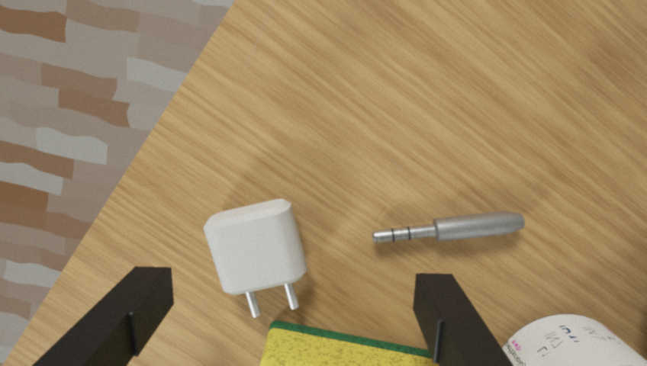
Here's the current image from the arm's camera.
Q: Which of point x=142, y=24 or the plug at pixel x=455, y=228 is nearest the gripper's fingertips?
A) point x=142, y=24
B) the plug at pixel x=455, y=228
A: B)
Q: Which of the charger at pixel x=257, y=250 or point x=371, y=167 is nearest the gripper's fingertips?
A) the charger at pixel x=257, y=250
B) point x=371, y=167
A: A)
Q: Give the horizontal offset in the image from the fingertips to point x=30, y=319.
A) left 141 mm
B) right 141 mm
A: A)
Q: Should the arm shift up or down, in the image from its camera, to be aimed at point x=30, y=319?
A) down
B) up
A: A)
